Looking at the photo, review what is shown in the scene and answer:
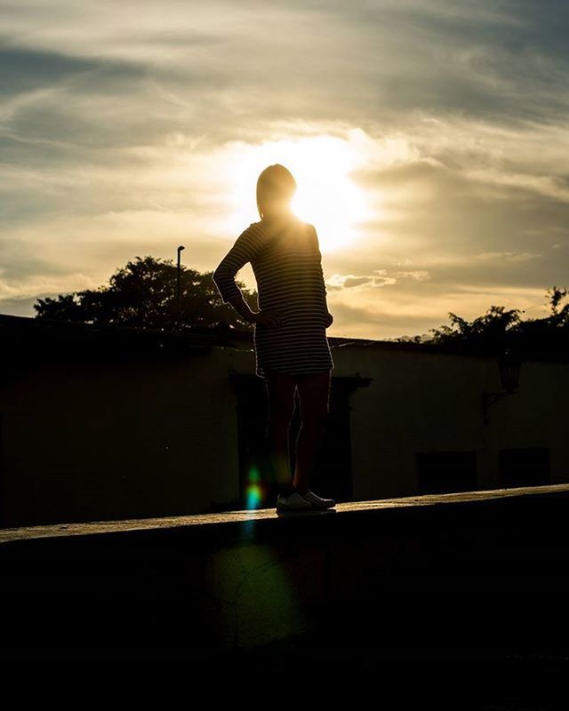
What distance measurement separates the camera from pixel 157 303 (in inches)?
2184

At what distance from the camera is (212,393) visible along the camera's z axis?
15.5m

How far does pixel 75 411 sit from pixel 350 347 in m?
5.46

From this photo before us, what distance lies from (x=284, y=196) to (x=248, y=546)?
2062 millimetres

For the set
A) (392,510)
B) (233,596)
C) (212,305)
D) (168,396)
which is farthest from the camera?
(212,305)

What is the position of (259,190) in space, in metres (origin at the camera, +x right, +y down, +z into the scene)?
(-0.13, -0.86, 5.17)

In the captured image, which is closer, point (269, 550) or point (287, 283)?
point (269, 550)

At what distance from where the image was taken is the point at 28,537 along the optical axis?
3.38 metres

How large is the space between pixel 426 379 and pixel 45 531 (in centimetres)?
1571

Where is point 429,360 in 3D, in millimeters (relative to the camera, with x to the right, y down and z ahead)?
(2829, 95, 19328)

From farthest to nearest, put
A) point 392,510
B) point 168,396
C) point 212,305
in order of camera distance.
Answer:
point 212,305, point 168,396, point 392,510

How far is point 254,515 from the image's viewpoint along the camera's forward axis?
4.95 metres

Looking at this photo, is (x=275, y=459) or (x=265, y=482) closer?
(x=275, y=459)

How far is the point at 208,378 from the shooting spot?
1554 cm

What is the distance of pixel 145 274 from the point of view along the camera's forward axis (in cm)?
5647

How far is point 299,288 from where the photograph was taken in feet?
16.5

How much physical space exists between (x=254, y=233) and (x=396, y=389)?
45.1 feet

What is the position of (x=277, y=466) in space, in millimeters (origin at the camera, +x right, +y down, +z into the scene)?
(-34, 571, 5121)

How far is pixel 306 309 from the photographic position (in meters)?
5.02

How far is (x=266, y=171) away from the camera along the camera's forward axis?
5164 mm

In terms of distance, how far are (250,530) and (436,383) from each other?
16.0 meters

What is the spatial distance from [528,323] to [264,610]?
109ft

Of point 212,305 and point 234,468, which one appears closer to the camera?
point 234,468
